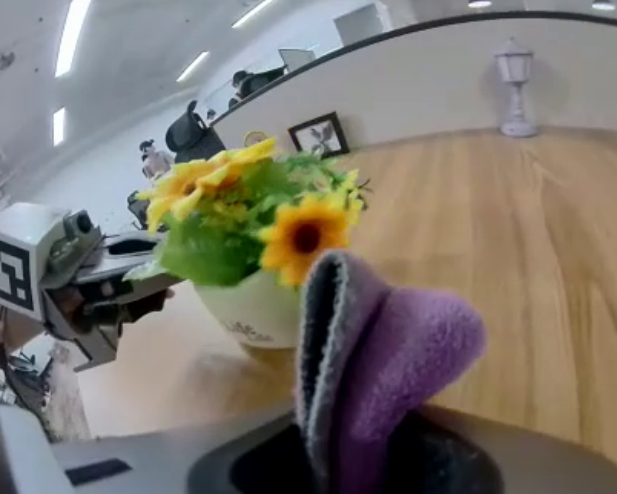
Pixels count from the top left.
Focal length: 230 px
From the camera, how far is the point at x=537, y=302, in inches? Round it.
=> 5 inches
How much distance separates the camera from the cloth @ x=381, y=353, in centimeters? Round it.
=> 6 centimeters
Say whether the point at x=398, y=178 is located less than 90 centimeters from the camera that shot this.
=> Yes
